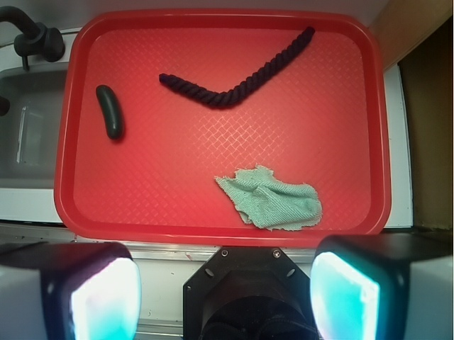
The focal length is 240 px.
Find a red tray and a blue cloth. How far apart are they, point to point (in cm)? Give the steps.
Red tray: pixel (227, 21), depth ≈ 29.0 cm
Blue cloth: pixel (269, 199), depth ≈ 25.9 cm
Gap across the image ≈ 22.7 cm
Depth gap = 29.0 − 25.9 = 3.1 cm
Straight-line distance = √(gap across the image² + depth gap²) = √(22.7² + 3.1²) = 22.9 cm
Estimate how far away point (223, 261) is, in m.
0.257
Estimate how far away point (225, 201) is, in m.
0.277
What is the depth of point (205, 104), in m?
0.286
